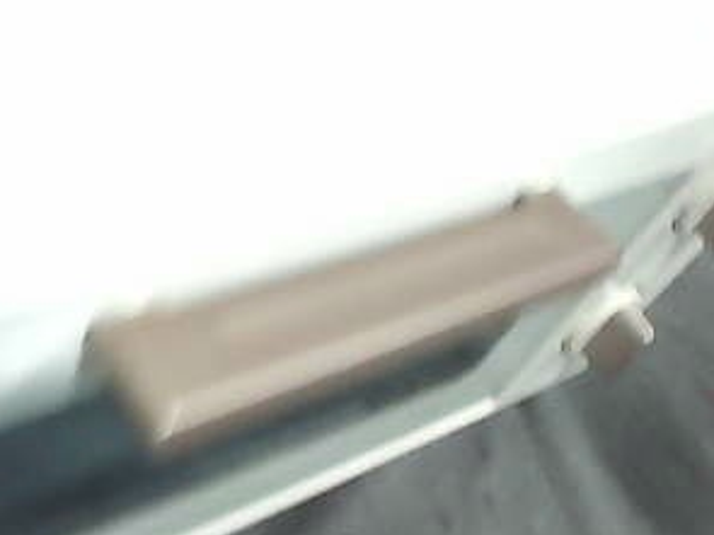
Please report the distance between the lens and the spot at (618, 436). (in millimeters) Just the number.
=> 515
I'm trying to tell which is farther from the camera, the spot at (432, 153) or the spot at (669, 187).
=> spot at (669, 187)
Tell me if the spot at (572, 267) is farther away than the spot at (134, 361). (Y/N)
=> Y
